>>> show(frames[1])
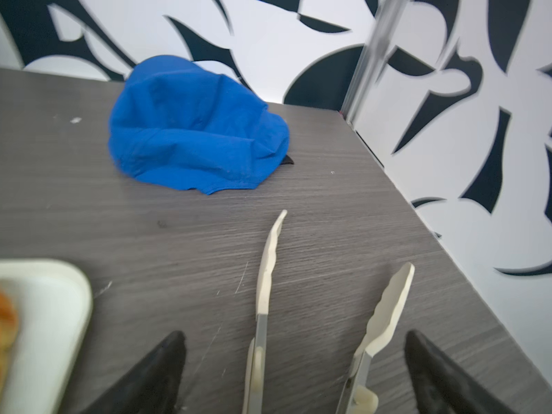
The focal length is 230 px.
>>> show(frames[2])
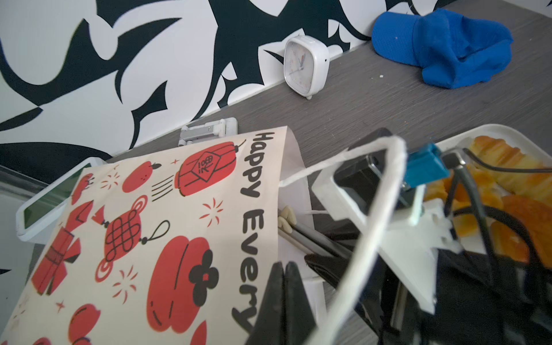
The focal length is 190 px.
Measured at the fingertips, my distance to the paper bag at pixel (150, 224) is 0.143 meters.
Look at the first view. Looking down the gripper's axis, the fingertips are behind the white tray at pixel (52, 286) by 0.051 meters.
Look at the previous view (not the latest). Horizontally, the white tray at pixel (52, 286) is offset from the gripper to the left.
